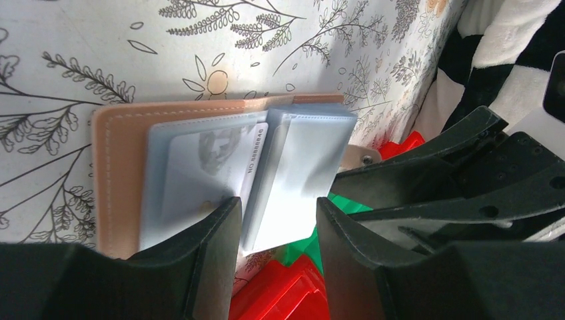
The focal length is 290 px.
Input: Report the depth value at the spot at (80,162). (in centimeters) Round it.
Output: Estimated at 9 cm.
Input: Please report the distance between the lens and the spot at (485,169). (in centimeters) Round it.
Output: 19 cm.
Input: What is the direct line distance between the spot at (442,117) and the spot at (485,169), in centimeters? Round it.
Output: Somewhere around 25 cm.
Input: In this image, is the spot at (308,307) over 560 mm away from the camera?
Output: no
